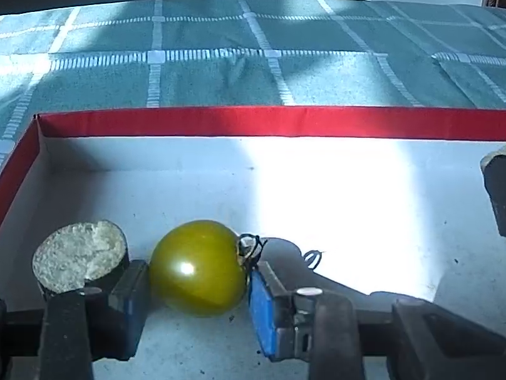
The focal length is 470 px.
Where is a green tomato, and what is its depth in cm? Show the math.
Position in the image: (195, 273)
Endpoints: (185, 224), (205, 315)
Apparent size = √((205 − 185)² + (315 − 224)²) = 93 px
Actual size ≈ 2.9 cm
Depth = focal length × actual size ÷ apparent size = 470 × 2.9 ÷ 93 = 14.7 cm
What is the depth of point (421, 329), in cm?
7.8
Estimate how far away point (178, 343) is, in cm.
15.9
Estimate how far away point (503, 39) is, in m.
0.42
